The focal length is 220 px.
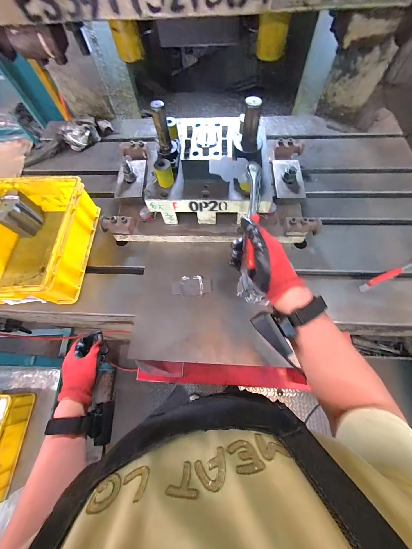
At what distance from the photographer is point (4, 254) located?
25.75 inches

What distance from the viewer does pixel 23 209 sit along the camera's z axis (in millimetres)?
655

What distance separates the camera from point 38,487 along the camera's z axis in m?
0.351

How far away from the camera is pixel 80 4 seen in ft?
0.873

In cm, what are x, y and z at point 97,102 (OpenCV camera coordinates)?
(-47.3, -75.0, 93.5)

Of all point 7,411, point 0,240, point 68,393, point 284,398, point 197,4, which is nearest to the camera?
point 197,4

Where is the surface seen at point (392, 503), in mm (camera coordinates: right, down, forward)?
(138, 170, 160)

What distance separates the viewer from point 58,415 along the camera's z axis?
39.4cm

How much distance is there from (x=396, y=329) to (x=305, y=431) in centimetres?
56.9

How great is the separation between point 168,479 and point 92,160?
1046 mm

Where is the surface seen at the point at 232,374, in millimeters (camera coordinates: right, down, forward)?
(73, 274, 592)

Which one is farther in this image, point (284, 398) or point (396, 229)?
point (396, 229)

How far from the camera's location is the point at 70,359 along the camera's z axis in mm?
452

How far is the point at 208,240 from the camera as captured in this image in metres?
0.634

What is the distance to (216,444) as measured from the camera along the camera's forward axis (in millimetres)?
227

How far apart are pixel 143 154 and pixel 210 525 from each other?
89.4 cm

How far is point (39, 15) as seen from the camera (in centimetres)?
27.7

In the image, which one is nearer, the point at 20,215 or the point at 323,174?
the point at 20,215

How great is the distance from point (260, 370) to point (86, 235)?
638mm

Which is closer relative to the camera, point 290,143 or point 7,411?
point 290,143

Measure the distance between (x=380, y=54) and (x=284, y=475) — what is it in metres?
1.310

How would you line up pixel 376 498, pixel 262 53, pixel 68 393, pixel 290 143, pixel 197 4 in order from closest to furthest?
pixel 376 498, pixel 197 4, pixel 262 53, pixel 68 393, pixel 290 143

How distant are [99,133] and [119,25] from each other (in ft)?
2.349
